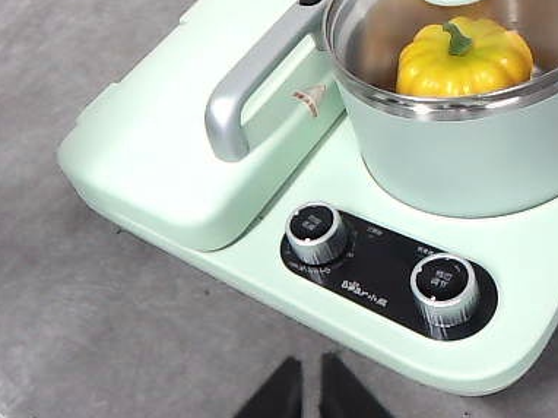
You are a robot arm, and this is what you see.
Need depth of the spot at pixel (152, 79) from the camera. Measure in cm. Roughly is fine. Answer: 49
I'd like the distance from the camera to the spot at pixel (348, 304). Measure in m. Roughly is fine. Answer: 0.36
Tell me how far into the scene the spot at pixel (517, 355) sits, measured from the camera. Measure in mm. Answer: 312
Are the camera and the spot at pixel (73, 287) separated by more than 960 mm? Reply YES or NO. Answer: NO
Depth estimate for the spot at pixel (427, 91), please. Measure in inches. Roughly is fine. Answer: 15
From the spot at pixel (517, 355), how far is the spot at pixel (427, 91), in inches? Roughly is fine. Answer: 6
